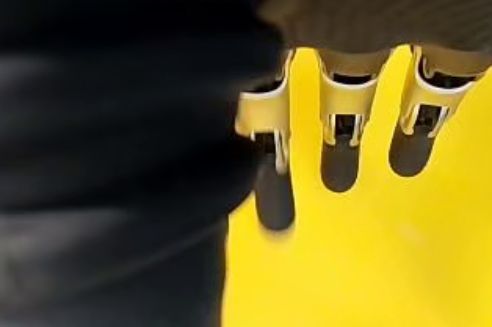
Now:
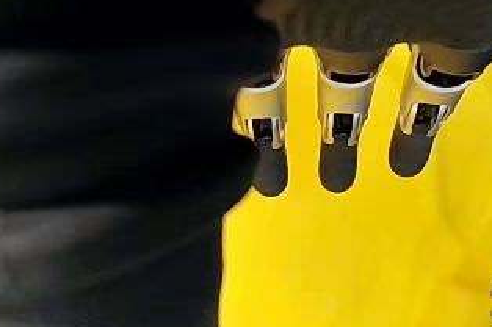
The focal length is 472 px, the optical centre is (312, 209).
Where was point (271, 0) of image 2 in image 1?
on the gripper
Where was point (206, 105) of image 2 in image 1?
on the gripper
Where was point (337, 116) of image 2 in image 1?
on the gripper
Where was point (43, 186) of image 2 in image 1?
on the gripper
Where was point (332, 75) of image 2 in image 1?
on the gripper
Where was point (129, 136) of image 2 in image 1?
on the gripper
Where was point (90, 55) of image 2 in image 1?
on the gripper
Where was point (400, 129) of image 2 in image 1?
on the gripper
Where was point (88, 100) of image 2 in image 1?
on the gripper
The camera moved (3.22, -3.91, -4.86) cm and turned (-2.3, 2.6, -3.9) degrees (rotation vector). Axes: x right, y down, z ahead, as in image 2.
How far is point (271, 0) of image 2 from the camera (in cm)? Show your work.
Same point in image 1: it moves with the camera, so can't triangulate
Depth by eye ≈ 6.1 cm
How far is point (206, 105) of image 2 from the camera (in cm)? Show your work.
Same point in image 1: it moves with the camera, so can't triangulate
Depth by eye ≈ 5.7 cm
